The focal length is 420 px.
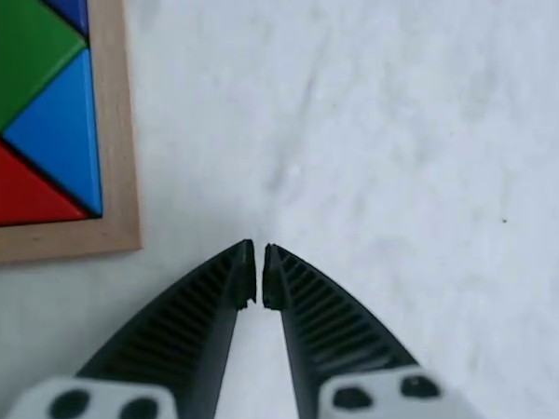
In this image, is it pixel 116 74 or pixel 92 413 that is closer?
pixel 92 413

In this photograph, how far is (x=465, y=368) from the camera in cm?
15.9

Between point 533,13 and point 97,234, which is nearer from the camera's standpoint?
point 97,234

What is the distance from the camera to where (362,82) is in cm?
15.8

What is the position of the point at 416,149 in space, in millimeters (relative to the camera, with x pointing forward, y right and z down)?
(159, 52, -23)

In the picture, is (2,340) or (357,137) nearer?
(2,340)

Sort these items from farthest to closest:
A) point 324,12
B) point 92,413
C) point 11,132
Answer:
1. point 324,12
2. point 11,132
3. point 92,413

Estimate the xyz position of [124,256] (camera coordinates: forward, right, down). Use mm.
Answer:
(138, -51, 15)

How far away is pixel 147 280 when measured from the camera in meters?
0.14

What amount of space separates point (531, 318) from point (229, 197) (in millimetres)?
123

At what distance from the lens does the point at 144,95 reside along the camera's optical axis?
0.14m

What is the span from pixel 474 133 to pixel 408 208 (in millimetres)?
39

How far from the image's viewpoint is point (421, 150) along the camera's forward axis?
6.28 inches

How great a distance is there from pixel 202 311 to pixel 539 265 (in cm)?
13.4

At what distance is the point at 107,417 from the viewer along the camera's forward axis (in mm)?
72

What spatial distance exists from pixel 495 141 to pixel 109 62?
0.463ft

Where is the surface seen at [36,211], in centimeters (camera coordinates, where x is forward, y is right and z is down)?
(12.7, -7.3, 0.1)

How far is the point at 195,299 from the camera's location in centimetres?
10.7

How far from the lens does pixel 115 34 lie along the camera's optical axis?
0.14 metres

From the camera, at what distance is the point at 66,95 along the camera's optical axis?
130 mm

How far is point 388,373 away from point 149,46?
0.12 m

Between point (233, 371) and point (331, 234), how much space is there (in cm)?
5.8

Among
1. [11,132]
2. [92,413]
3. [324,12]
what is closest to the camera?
[92,413]
